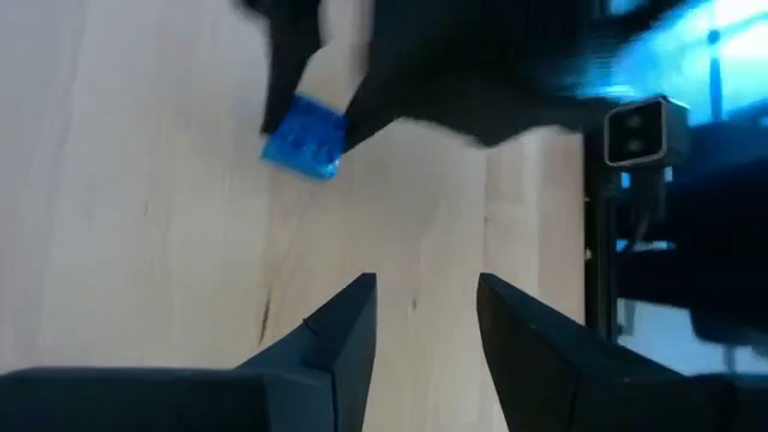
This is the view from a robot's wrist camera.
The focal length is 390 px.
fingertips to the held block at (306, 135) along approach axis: 0.091 metres
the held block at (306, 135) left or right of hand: left
